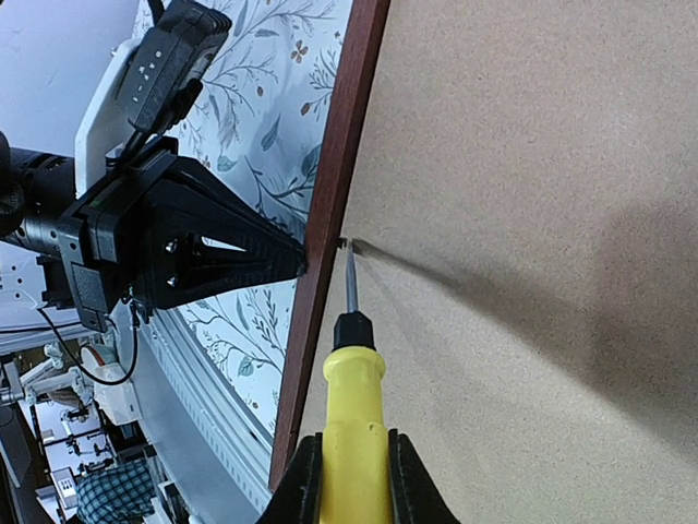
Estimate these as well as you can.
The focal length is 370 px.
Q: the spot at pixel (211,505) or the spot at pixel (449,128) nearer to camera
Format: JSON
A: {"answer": "spot at pixel (449,128)"}
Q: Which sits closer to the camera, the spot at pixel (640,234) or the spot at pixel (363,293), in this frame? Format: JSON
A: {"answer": "spot at pixel (640,234)"}
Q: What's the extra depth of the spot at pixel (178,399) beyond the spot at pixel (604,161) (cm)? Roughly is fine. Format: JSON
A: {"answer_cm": 34}
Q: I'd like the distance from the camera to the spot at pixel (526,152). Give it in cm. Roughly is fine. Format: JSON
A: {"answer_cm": 11}
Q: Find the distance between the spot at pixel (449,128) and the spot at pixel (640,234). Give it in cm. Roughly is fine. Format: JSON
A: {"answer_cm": 7}
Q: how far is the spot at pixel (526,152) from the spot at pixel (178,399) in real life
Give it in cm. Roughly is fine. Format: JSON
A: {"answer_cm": 48}
